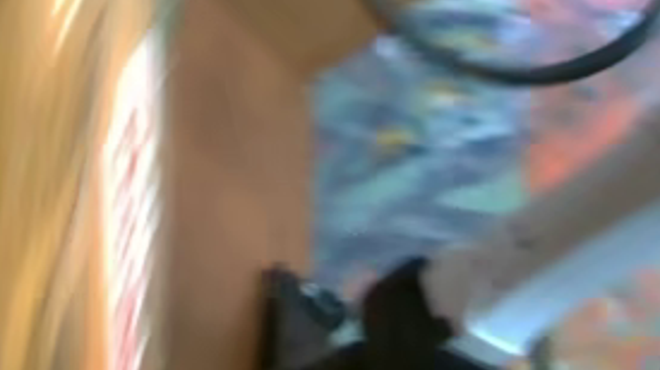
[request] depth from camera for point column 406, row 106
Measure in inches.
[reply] 42.4 in
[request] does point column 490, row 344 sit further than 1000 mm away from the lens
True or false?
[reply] false
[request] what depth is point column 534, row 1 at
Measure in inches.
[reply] 39.3 in
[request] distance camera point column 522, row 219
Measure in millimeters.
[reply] 463 mm
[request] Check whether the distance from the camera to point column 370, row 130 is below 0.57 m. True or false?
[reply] false
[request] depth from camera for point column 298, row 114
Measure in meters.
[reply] 0.960 m
